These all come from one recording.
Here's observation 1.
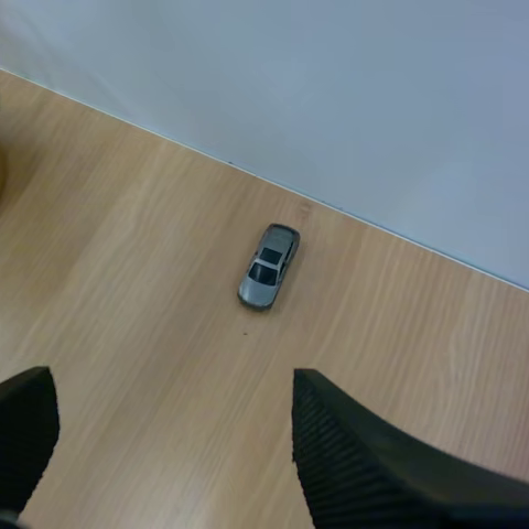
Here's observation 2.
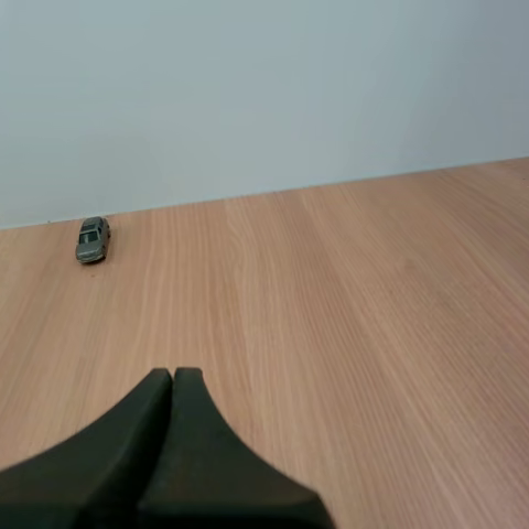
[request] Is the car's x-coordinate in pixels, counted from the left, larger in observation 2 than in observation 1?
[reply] No
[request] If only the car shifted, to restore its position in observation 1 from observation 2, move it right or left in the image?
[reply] Right
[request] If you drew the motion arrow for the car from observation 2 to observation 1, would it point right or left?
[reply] Right
